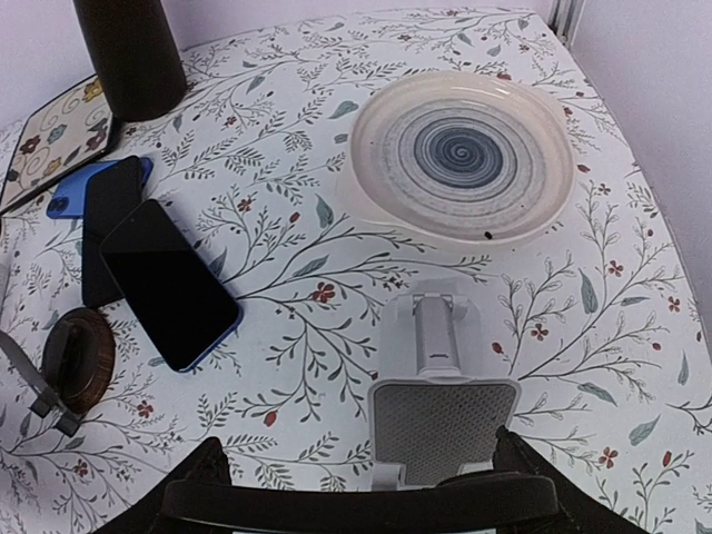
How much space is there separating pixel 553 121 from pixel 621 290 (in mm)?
152

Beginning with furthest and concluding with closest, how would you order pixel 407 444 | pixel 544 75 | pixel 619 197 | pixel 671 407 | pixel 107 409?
pixel 544 75, pixel 619 197, pixel 107 409, pixel 671 407, pixel 407 444

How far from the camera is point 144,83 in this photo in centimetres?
32.7

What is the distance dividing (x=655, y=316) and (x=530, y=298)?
0.111m

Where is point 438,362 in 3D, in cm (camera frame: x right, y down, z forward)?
(3.9, 4.6, 17.5)

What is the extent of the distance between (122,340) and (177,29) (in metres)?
0.413

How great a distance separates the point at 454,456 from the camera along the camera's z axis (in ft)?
0.530

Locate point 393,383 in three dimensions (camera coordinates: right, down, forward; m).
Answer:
(0.014, 0.047, 0.144)

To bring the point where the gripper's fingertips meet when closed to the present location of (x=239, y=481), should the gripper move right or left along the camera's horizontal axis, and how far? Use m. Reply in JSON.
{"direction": "left", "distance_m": 0.078}

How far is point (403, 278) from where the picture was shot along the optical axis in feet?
0.860

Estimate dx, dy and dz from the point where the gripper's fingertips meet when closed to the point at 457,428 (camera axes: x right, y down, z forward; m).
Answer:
(0.043, 0.019, 0.058)

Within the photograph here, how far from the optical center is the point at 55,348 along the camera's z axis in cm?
24.4

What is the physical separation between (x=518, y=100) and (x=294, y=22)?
31.3cm

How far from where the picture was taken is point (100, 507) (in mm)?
206

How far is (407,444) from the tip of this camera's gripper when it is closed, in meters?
0.077

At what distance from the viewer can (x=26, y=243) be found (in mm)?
327

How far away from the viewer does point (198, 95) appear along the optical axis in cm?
38.2

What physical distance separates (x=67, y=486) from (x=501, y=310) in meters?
0.372

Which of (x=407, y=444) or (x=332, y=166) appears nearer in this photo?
(x=407, y=444)

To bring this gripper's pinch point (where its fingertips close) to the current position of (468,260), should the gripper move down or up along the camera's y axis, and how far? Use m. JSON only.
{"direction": "up", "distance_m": 0.055}

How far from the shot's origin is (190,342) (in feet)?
0.818

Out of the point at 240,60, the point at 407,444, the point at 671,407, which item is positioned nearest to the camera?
the point at 407,444

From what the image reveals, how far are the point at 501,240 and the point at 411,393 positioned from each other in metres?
0.137

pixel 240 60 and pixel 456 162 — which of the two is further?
pixel 240 60

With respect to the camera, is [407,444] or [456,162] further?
[456,162]

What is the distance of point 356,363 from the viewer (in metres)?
0.241

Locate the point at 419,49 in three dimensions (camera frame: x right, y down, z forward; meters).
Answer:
(0.070, -0.241, 0.373)
